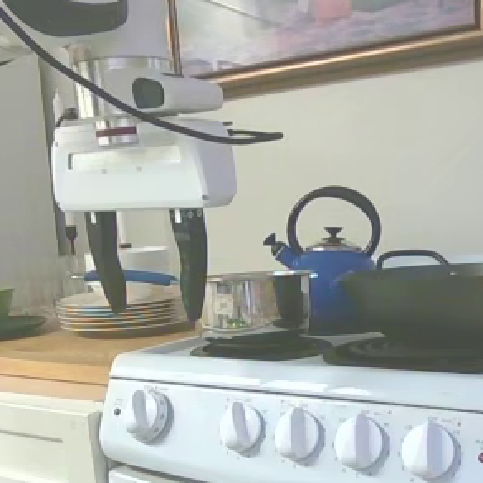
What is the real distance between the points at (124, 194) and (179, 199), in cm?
6.4
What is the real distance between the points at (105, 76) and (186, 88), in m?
0.07
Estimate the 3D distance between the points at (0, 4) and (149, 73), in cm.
12.1
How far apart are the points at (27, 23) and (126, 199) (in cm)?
16.3
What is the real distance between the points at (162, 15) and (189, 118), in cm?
10.8
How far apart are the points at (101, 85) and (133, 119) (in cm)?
3.6
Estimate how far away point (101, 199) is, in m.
0.60
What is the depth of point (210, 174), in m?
0.53
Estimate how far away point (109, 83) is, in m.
0.53
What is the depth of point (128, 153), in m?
0.57
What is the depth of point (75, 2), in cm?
46.1
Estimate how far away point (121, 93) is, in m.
0.53
